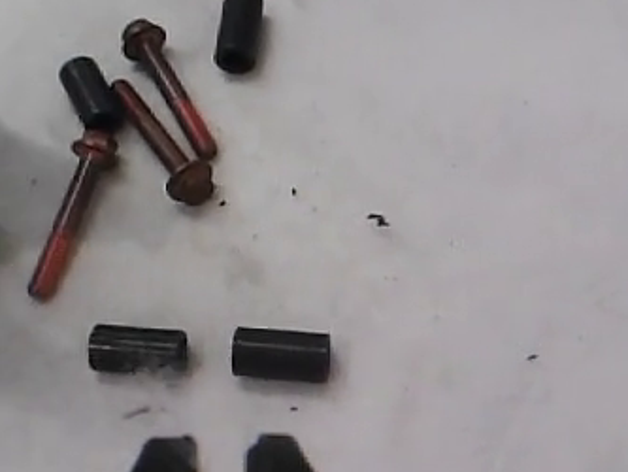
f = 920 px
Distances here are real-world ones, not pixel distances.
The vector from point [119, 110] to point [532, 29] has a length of 18 centimetres.
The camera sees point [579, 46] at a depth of 39 centimetres.
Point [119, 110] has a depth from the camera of 39 centimetres.
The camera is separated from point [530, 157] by 37 centimetres.
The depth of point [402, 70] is 40 centimetres.
